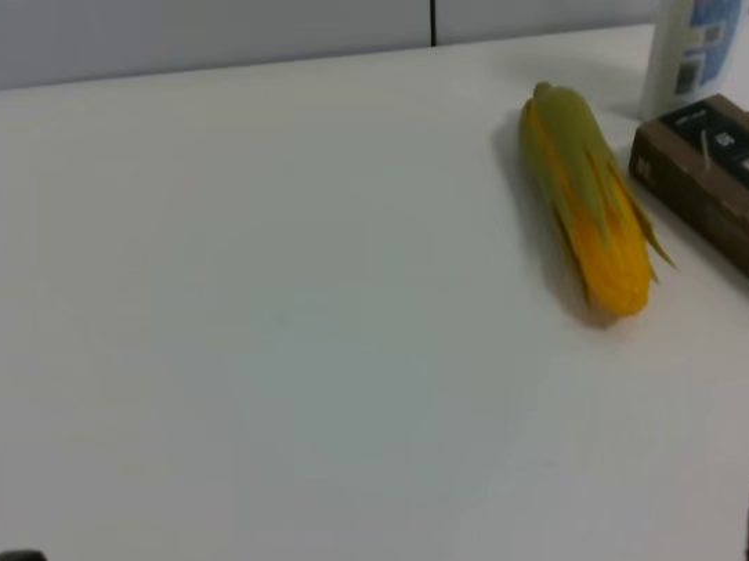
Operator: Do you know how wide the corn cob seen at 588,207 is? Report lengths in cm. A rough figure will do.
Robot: 5cm
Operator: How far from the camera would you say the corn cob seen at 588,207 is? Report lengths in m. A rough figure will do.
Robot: 0.51m
